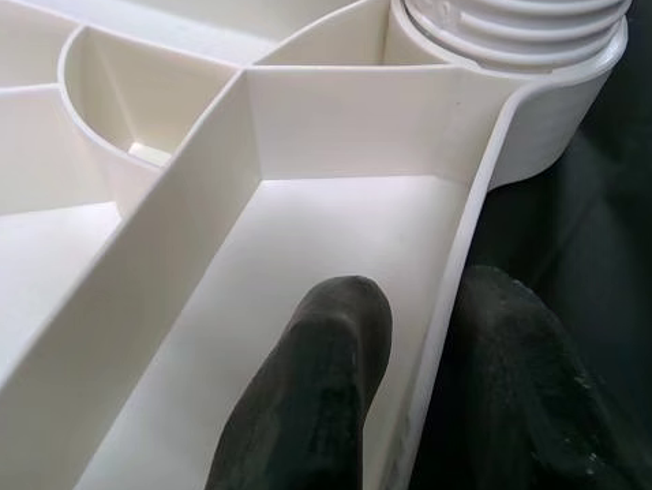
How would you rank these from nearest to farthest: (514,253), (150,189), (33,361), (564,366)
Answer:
(564,366) → (33,361) → (150,189) → (514,253)

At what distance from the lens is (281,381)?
0.07 m

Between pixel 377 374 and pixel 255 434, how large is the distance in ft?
0.11

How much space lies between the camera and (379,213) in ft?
0.49

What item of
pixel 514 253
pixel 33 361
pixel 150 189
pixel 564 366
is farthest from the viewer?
pixel 514 253

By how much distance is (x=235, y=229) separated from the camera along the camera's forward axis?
0.15 metres

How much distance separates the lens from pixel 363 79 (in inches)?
4.78

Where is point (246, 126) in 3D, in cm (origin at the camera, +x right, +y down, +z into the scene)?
(-2.0, -3.0, 14.2)

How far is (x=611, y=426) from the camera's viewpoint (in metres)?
0.06

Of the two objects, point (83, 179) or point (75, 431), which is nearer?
point (75, 431)

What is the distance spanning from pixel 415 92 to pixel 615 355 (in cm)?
7.5

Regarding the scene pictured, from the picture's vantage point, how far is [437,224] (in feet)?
0.47

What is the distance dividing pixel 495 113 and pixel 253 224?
2.72 inches

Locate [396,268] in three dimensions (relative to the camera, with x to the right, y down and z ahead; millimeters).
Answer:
(18, 6, 141)

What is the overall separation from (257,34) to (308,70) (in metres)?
0.07

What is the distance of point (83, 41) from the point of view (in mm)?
130

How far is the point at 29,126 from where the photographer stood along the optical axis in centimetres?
13.5

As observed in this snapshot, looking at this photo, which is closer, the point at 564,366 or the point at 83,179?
the point at 564,366

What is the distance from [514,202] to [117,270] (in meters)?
0.10

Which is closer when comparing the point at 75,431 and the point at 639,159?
the point at 75,431

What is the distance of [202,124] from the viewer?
126mm

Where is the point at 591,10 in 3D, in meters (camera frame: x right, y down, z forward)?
(0.053, -0.047, 0.108)
